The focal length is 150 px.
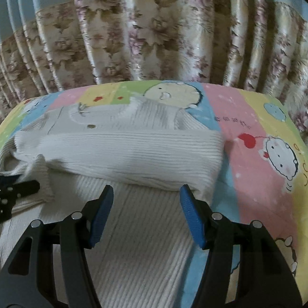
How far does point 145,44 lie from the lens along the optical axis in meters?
0.404

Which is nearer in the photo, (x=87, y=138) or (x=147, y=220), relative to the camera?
(x=147, y=220)

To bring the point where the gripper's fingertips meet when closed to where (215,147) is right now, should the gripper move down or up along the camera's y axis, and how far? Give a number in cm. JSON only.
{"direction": "up", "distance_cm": 4.3}

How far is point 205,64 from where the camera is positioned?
43.2 centimetres

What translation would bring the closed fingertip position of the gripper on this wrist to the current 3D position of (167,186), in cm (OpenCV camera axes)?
(2.3, 0.3, 3.9)

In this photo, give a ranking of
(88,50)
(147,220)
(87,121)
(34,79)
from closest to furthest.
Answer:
(147,220)
(87,121)
(88,50)
(34,79)

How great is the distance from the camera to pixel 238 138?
0.230m

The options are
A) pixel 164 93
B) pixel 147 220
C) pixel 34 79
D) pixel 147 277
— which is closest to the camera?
pixel 147 277

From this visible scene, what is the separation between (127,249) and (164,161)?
0.375ft

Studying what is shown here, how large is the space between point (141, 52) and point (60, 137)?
15.67 inches

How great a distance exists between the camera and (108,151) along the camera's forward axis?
21.5cm

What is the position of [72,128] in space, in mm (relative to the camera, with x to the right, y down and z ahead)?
(-165, -52, 262)

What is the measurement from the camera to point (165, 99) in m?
0.313

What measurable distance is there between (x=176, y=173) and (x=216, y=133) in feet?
0.299

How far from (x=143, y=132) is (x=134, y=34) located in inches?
15.70

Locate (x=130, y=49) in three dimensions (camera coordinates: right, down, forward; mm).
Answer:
(-80, -384, 435)

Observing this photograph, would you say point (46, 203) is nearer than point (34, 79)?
Yes

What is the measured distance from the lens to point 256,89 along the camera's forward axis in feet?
1.489

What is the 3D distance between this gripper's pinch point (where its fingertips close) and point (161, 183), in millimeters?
43

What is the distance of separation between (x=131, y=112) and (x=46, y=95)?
1.390 feet

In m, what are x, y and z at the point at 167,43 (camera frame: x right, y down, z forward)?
(0.062, -0.433, 0.454)

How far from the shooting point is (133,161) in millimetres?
198

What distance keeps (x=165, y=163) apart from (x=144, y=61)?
1.457ft

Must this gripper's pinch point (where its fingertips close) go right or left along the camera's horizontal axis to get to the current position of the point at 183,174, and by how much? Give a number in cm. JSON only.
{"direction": "right", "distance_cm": 4.1}

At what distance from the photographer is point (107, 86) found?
37.8 centimetres

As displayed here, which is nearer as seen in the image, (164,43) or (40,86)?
(164,43)

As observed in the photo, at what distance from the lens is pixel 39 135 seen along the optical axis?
248 millimetres
